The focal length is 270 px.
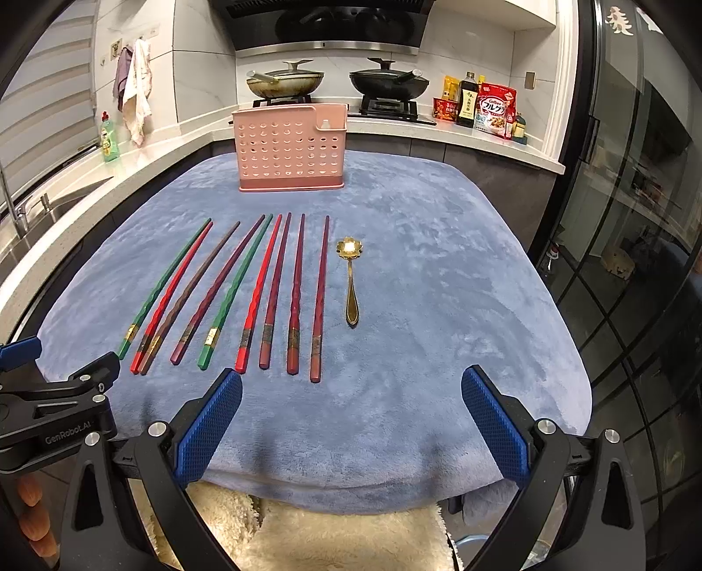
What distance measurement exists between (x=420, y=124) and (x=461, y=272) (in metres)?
0.751

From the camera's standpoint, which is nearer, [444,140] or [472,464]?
[472,464]

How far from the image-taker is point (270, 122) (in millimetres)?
344

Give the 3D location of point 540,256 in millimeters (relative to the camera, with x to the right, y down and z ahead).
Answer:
(902, -189, 1074)

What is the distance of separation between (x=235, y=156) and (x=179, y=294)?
1.722 feet

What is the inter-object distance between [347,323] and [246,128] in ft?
1.153

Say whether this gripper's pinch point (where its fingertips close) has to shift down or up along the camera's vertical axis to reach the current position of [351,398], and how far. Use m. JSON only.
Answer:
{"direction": "down", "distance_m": 0.037}

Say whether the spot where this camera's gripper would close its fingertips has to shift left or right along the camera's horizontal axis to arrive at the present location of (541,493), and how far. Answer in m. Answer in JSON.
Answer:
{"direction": "right", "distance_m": 0.044}

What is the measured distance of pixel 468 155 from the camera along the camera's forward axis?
2.583 feet

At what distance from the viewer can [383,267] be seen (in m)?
0.291

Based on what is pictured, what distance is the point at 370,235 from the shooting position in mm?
335

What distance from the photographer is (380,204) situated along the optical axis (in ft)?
1.314

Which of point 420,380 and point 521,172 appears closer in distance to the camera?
point 420,380

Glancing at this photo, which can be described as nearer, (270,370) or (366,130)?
(270,370)

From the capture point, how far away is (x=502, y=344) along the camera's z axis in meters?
0.225

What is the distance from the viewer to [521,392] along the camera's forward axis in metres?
0.188

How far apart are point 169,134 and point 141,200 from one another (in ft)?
1.473

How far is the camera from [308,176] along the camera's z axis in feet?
1.370

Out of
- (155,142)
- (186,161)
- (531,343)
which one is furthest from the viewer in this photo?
(155,142)

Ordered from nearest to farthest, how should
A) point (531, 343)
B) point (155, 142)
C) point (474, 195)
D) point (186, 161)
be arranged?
point (531, 343)
point (474, 195)
point (186, 161)
point (155, 142)

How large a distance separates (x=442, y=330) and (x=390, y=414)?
9.3 centimetres

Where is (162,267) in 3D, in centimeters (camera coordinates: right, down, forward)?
(-23.3, -3.5, 27.2)

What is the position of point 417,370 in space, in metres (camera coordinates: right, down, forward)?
(0.051, 0.058, 0.204)

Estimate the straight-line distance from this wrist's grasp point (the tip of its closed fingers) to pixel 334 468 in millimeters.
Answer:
77

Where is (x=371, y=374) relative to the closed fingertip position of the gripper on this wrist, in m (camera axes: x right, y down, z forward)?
(0.013, 0.023, 0.071)

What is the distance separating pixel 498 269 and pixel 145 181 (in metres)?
0.727

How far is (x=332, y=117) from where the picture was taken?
1.300 feet
